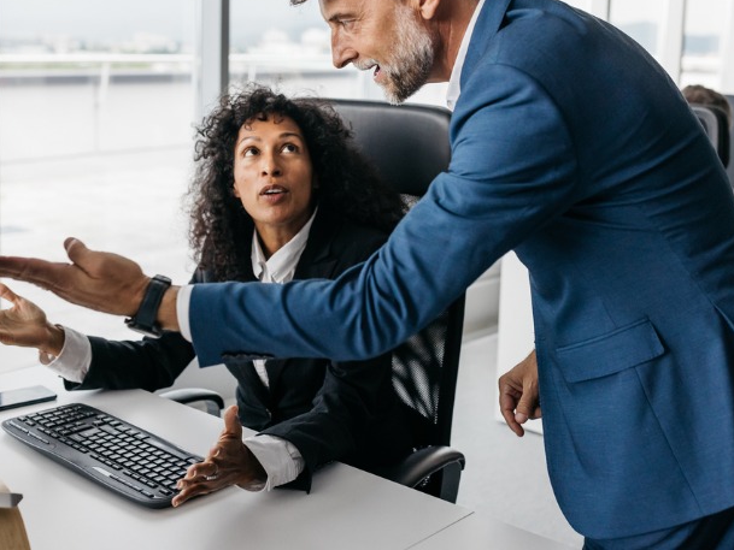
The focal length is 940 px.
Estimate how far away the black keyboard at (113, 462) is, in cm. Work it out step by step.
Edges: (6, 420), (171, 505)
Actual size ≈ 29.4 cm
Size in pixels = √((171 − 6)² + (505 − 420)²) = 186 px
Depth = focal length × actual size ÷ size in pixels = 940 × 29.4 ÷ 186 = 148.6 cm
